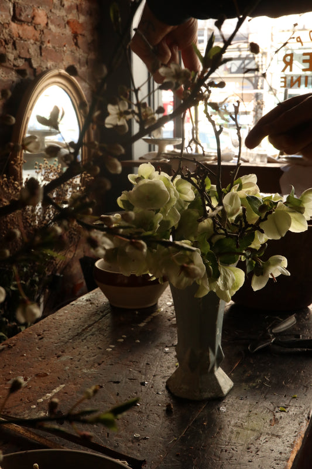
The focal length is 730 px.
<question>So how far away from us is the cream stoneware bowl @ column 127, row 287 in this picture?</question>
<answer>1.9 m</answer>
<question>Find how much deeper the gilded mirror frame @ column 31, row 102 is than the white ceramic vase @ column 198, row 346 in this image.</question>
<answer>1.0 m</answer>
<question>What's the z-distance of the surface at column 26, row 120 from the camera?</question>
<answer>2.5 m</answer>
<question>Give the depth of the surface at column 255, row 318 relative to the camera.</question>
<answer>1.9 m</answer>
<question>Where along the depth axis is the surface at column 136, row 280, counting from the camera?</question>
<answer>1.9 m</answer>
